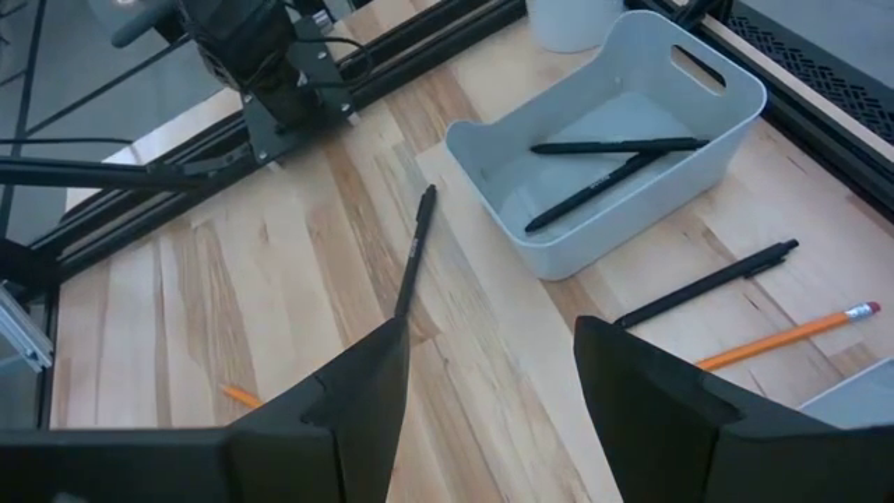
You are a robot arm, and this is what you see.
(1) Swinging the camera left or right: which one points it more at the orange pencil @ x=861, y=312?
Solution: Right
(2) Where would you grab the pen bin @ x=660, y=88, its left or right side, to pull it out toward the nearest side edge of the image?
Solution: Right
(3) With pixel x increasing to the right, is the image centre's x minus the pen bin @ x=660, y=88's x-coordinate negative or positive?
Solution: Negative
